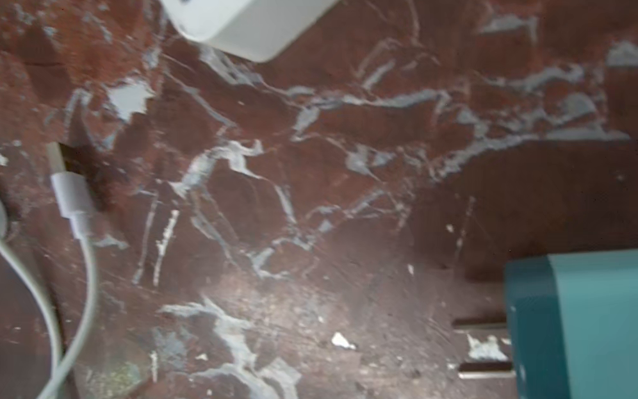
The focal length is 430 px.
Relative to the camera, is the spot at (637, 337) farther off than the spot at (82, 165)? No.
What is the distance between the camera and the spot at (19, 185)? 216 millimeters.
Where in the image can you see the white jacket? The camera can't see the white jacket from here.
